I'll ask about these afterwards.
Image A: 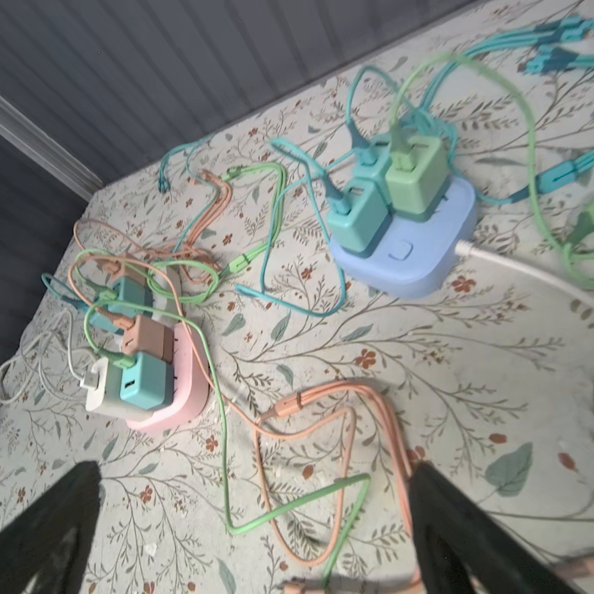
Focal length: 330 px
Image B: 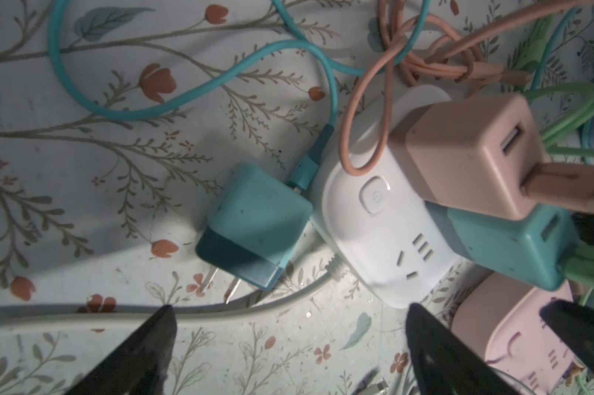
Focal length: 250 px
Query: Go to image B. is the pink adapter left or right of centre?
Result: right
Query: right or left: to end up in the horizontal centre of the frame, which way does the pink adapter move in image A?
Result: right
